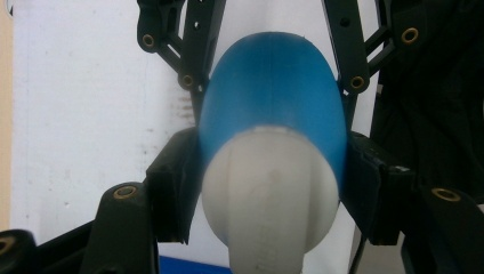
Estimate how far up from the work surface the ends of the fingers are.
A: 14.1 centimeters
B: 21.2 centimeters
B
